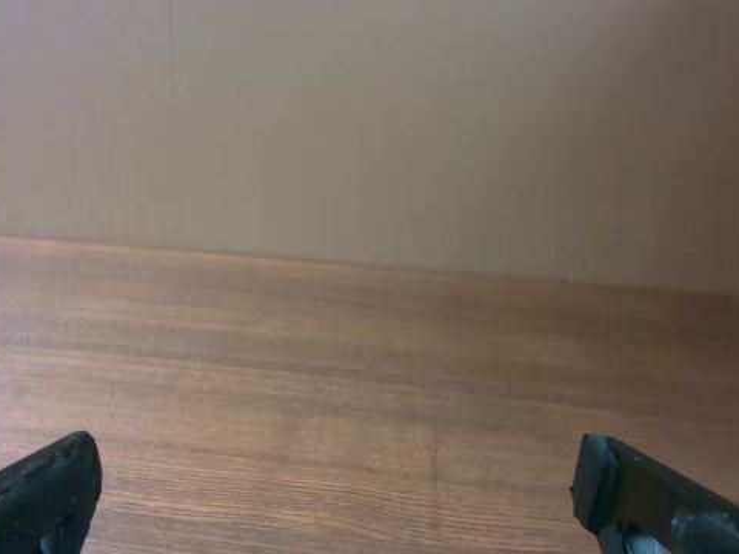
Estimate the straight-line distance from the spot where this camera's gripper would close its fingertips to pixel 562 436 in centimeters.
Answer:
34.1

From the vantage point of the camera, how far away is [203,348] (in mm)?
446

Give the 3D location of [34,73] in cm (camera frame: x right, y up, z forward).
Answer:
(-37.9, 23.1, 54.3)

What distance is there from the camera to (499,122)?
572 millimetres

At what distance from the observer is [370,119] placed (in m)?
0.569

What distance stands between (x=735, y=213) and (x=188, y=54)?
2.185 ft

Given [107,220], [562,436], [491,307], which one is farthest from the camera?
[107,220]

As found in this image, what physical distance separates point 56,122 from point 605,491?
667 millimetres

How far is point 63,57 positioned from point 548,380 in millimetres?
609

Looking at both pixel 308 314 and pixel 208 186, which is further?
pixel 208 186

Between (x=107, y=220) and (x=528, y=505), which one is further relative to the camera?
(x=107, y=220)

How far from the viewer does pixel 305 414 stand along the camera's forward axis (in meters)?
0.381

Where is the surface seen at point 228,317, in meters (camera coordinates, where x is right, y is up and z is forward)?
(-0.142, -0.041, 0.496)

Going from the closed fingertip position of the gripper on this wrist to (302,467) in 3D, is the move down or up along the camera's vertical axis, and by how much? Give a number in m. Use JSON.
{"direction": "down", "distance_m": 0.093}

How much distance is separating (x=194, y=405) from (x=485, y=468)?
0.219m

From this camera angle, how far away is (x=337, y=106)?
563mm

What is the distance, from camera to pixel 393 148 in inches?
22.96

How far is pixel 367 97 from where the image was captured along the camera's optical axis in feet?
1.834

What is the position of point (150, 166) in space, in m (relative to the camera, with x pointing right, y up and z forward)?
(-0.265, 0.133, 0.589)

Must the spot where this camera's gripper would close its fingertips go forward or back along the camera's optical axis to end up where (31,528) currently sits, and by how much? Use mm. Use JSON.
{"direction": "back", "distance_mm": 23}

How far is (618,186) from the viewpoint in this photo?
0.605 metres

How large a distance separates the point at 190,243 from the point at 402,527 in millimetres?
459

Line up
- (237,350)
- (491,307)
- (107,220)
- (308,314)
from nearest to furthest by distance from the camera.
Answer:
(237,350)
(308,314)
(491,307)
(107,220)

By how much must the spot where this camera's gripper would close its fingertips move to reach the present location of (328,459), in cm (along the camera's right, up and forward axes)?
(-2.4, -9.1, 24.9)

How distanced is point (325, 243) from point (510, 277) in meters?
0.239

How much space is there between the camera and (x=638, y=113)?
0.569 m
